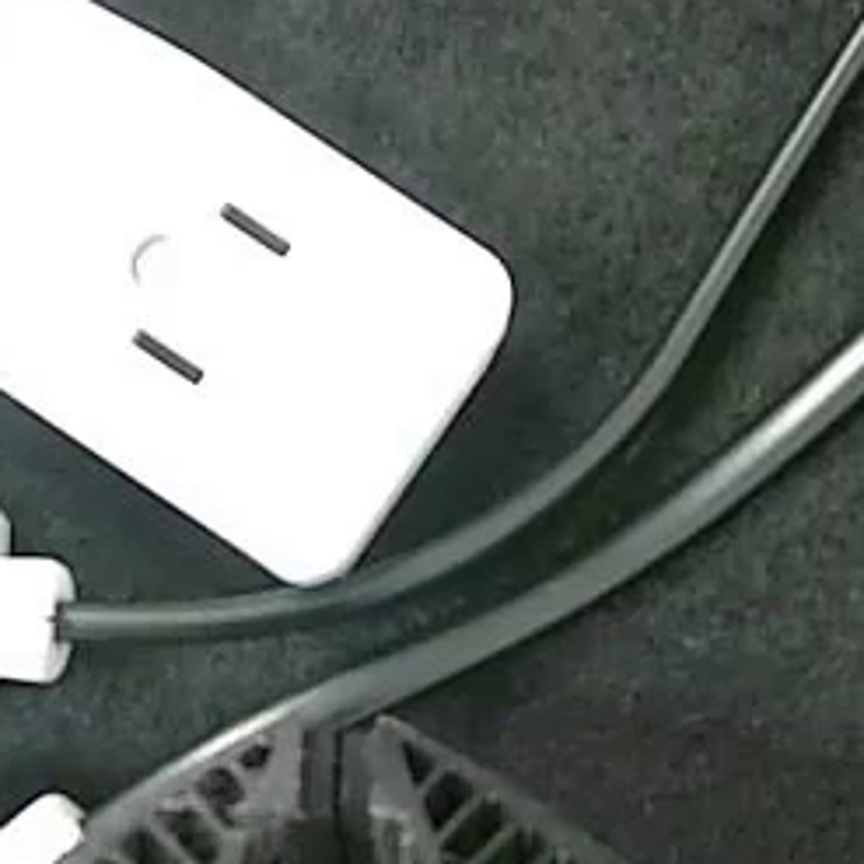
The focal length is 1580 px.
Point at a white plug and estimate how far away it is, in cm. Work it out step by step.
Location: (75, 201)
Edges: (28, 404), (240, 87)
Apparent size = √((240 - 28)² + (404 - 87)²) = 381 px
Actual size ≈ 2.9 cm
Depth = focal length · actual size / apparent size = 1580 · 2.9 / 381 = 12.0 cm
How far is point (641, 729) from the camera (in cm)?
13.4
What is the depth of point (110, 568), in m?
0.137
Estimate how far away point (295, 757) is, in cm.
12.2
